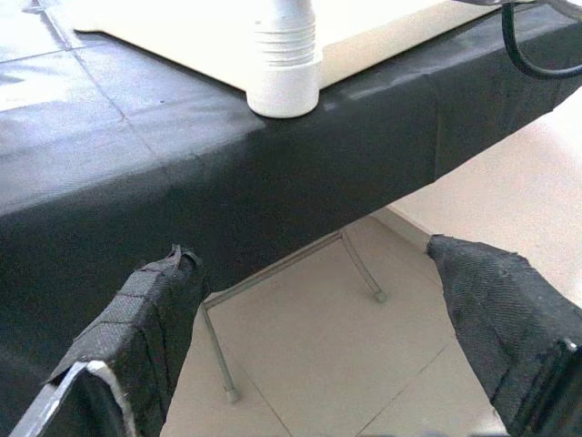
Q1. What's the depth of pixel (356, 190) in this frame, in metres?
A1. Its depth is about 0.308m.

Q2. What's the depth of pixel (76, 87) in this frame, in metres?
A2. Its depth is about 0.305m.

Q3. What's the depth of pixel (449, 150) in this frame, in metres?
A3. Its depth is about 0.363m.

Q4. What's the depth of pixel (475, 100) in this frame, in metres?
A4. Its depth is about 0.356m.

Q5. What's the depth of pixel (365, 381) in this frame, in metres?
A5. Its depth is about 0.802m.

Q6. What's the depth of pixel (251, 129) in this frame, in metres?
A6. Its depth is about 0.250m.

